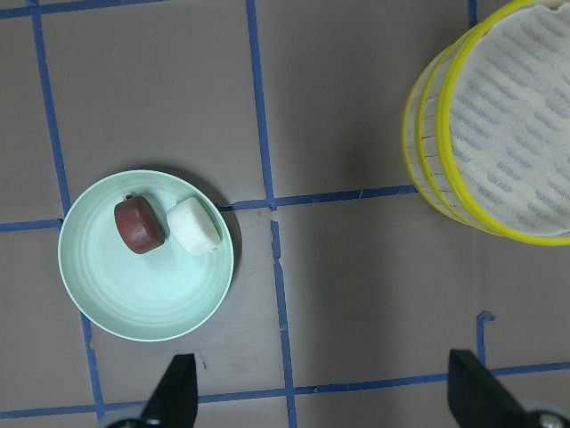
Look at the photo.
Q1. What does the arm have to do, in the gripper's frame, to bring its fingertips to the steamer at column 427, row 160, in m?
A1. right 0.120 m / up 0.083 m / forward 0.248 m

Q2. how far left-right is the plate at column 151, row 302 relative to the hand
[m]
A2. left 0.178 m

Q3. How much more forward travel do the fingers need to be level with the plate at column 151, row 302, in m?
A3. ~0.327 m

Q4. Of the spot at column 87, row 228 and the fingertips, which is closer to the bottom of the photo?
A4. the fingertips

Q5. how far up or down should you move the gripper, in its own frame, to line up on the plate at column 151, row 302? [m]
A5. down 0.085 m

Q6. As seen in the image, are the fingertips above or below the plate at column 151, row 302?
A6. below

